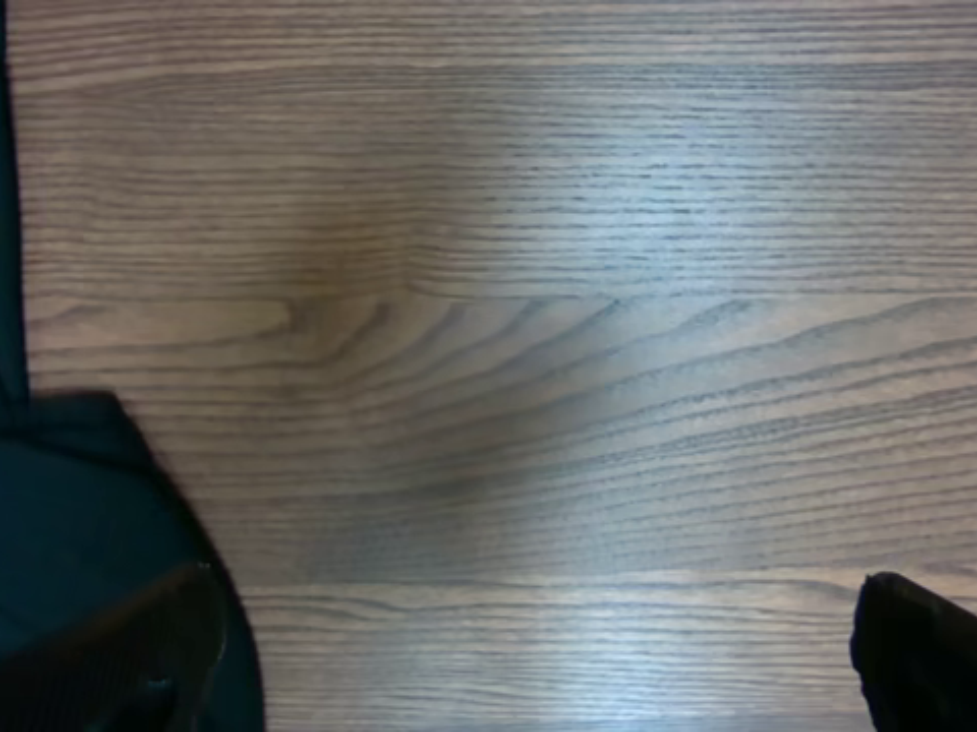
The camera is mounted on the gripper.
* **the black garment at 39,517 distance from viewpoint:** 0.26 m
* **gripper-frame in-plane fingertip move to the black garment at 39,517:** 0.20 m to the left; 0.10 m down
